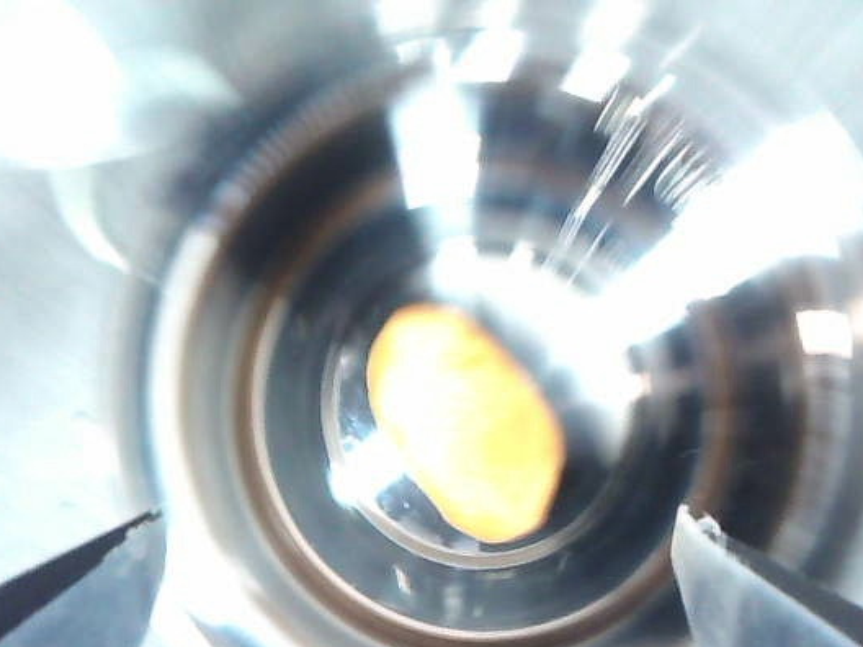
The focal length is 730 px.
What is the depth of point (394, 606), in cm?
31.0
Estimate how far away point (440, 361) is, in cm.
27.3
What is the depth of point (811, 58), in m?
0.359
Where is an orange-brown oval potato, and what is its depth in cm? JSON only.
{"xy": [473, 425], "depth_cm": 26.9}
